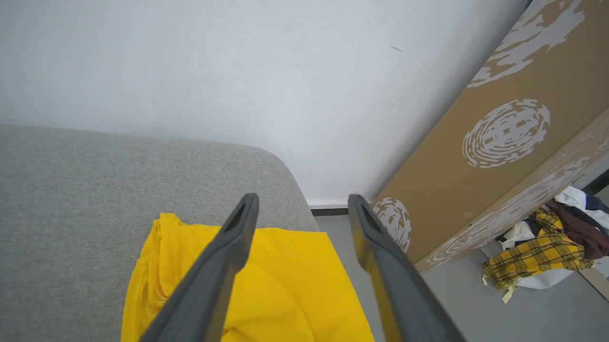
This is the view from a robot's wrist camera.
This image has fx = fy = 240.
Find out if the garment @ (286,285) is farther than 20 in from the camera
No
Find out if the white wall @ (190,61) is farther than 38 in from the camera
No
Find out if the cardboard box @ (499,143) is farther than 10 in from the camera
Yes
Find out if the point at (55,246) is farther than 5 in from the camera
Yes
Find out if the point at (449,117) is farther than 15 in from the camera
Yes
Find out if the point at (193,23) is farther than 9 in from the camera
Yes
